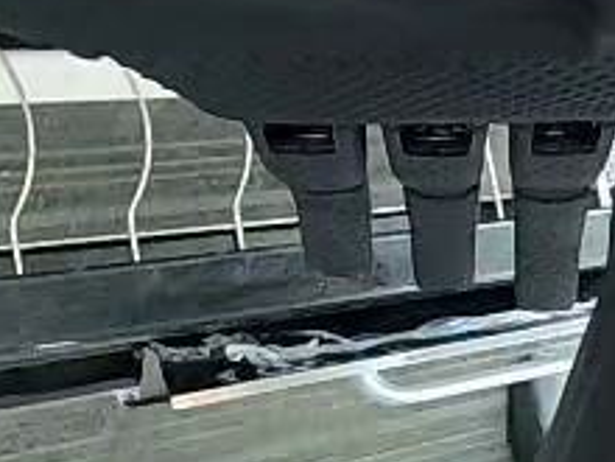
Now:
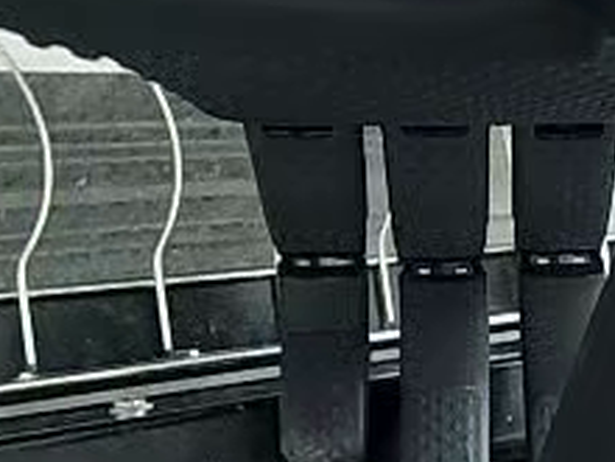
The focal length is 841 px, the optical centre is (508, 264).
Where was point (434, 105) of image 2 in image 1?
on the gripper
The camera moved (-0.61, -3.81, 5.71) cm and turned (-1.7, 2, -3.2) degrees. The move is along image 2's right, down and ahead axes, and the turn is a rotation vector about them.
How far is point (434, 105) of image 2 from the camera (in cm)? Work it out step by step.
In image 1: it moves with the camera, so can't triangulate
Estimated depth ≈ 9.1 cm
